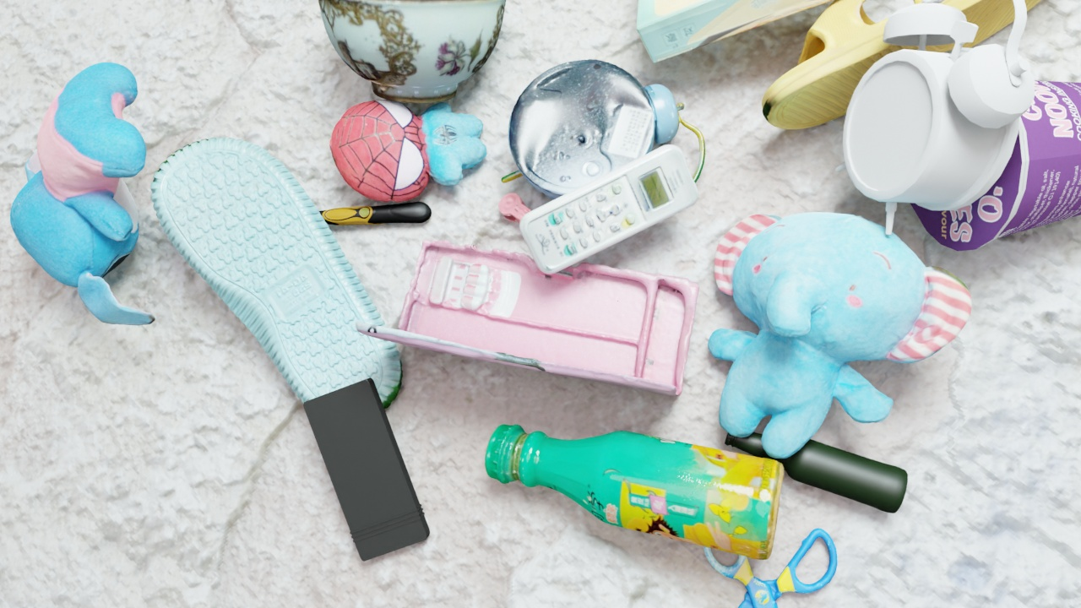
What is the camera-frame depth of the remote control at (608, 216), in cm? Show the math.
Edges: (529, 250), (689, 169)
Physical size across the view ~ 13.5 cm
Size in pixels = sqrt((689 - 529)**2 + (250 - 169)**2) = 179 px
Focal length ~ 770 px
Depth = focal length * physical size / size in pixels = 770 * 13.5 / 179 = 58.1 cm
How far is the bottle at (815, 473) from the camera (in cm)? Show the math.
Edges: (727, 435), (905, 493)
Physical size across the view ~ 13.4 cm
Size in pixels = sqrt((905 - 727)**2 + (493 - 435)**2) = 187 px
Depth = focal length * physical size / size in pixels = 770 * 13.4 / 187 = 55.2 cm
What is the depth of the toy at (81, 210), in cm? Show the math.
Edges: (92, 64), (106, 323)
Physical size across the view ~ 22.0 cm
Size in pixels = sqrt((106 - 92)**2 + (323 - 64)**2) = 259 px
Depth = focal length * physical size / size in pixels = 770 * 22.0 / 259 = 65.4 cm
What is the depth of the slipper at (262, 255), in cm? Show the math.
Edges: (182, 148), (390, 403)
Physical size across the view ~ 27.7 cm
Size in pixels = sqrt((390 - 182)**2 + (403 - 148)**2) = 329 px
Depth = focal length * physical size / size in pixels = 770 * 27.7 / 329 = 64.8 cm
